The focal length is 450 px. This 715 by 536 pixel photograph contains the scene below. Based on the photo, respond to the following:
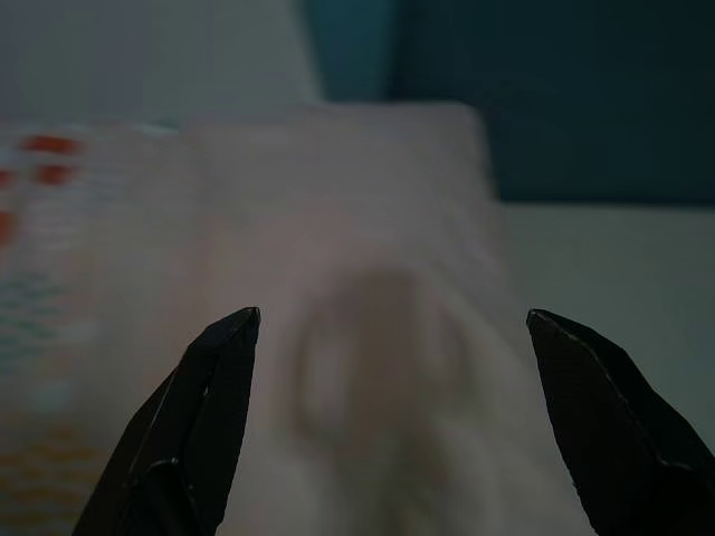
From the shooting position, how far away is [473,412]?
8.68 inches

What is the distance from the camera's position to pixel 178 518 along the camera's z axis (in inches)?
2.81

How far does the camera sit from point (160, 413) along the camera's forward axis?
0.248 feet

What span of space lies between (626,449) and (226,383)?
7.1 centimetres

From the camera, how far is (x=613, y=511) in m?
0.075

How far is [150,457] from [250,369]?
42 millimetres

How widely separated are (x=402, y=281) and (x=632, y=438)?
0.183m

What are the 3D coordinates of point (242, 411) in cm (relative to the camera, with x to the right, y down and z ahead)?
(-2.6, 3.3, 10.1)

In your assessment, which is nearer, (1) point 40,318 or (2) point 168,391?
(2) point 168,391

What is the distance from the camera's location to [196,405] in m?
0.075

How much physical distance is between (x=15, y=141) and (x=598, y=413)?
34.0 centimetres

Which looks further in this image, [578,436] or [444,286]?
[444,286]

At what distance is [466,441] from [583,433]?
0.452ft

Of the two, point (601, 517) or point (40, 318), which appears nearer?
point (601, 517)

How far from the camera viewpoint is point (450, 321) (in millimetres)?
246

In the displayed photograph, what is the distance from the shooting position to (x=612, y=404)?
3.09 inches

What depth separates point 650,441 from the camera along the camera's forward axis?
6.9 cm

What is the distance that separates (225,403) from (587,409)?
69 millimetres

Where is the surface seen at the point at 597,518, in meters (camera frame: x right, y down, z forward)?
(0.042, 0.045, 0.080)

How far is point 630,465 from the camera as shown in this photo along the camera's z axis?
7.2cm

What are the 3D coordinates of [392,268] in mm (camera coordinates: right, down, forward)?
(20, 3, 257)
